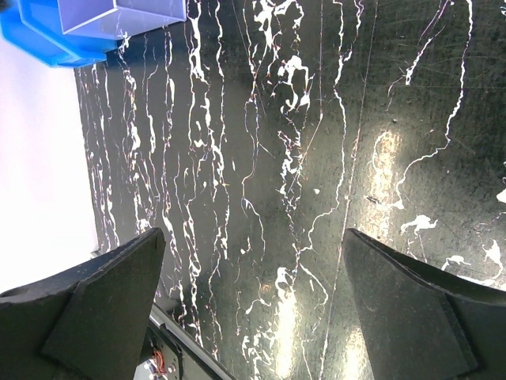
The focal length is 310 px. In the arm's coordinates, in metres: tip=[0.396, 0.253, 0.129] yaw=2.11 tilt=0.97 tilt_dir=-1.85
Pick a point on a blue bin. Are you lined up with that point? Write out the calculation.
Blue bin: at (30, 25)
Spot straight below the gripper: (363, 194)
Gap right in the picture: about -0.369 m
Gap up in the picture: about 0.167 m
Picture right, in the arm's axes = (cos(yaw), sin(yaw)) = (cos(2.11), sin(2.11)) = (-0.513, 0.858)
Picture up, in the arm's axes = (-sin(yaw), cos(yaw)) = (-0.858, -0.513)
Move = gap right * picture right + gap up * picture up = -0.369 * (-0.513, 0.858) + 0.167 * (-0.858, -0.513) = (0.046, -0.402) m
New position = tip + move = (0.396, 0.253) + (0.046, -0.402) = (0.442, -0.149) m
Distance to move = sqrt(0.046^2 + (-0.402)^2) = 0.405 m
Lined up (within 0.02 m)? 0.405 >= 0.02, so no
